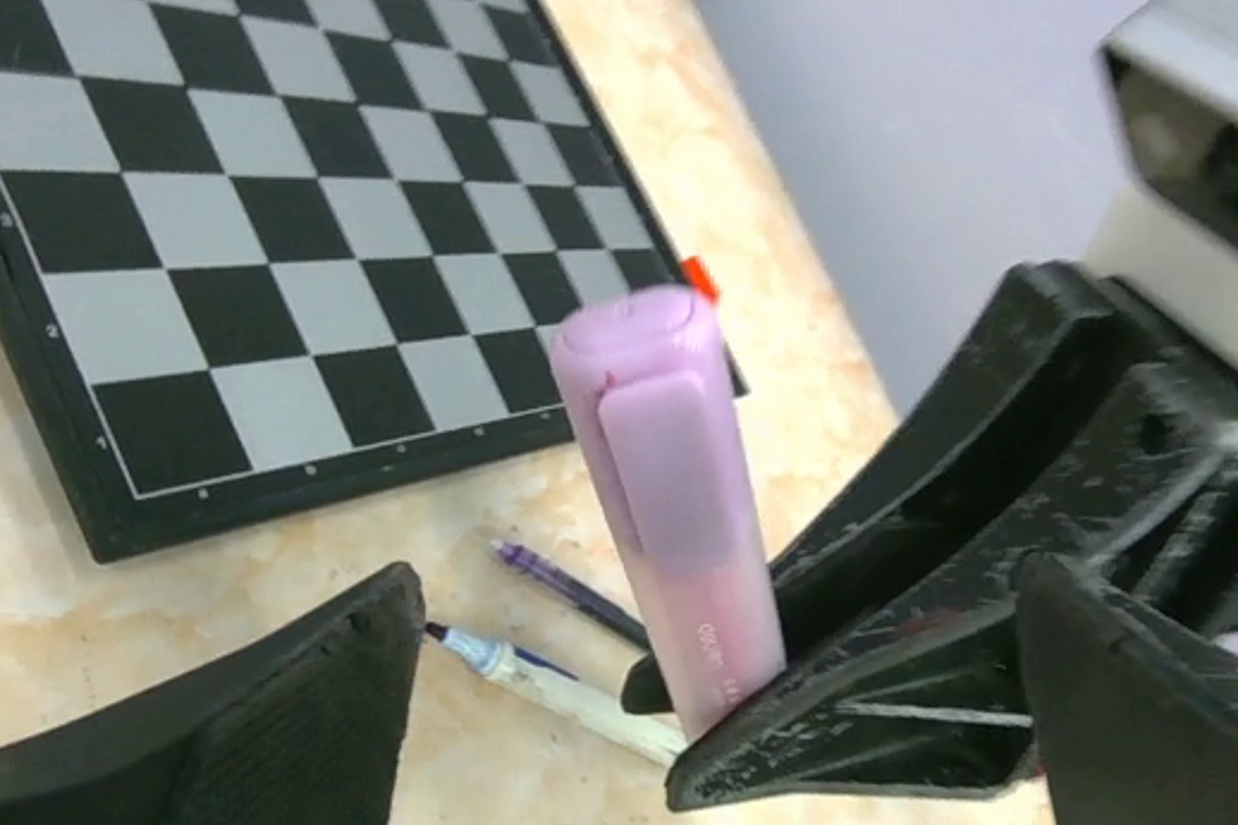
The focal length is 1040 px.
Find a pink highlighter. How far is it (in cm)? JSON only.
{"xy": [636, 352], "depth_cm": 13.6}
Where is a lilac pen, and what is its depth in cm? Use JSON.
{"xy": [517, 555], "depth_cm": 38.9}
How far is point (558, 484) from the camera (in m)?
0.429
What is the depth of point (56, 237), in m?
0.298
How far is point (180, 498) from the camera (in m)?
0.291
